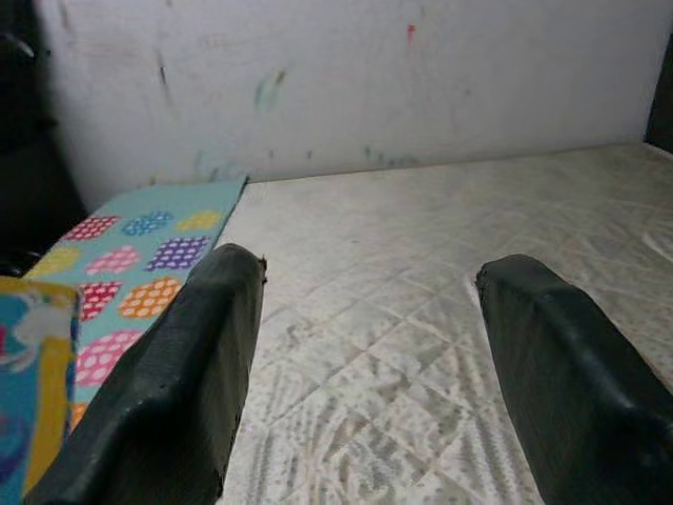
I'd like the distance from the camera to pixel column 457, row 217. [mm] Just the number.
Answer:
1001
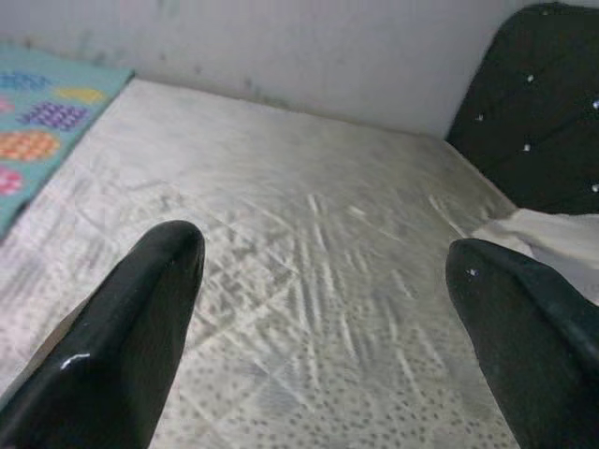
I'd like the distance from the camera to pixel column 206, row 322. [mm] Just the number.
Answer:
548
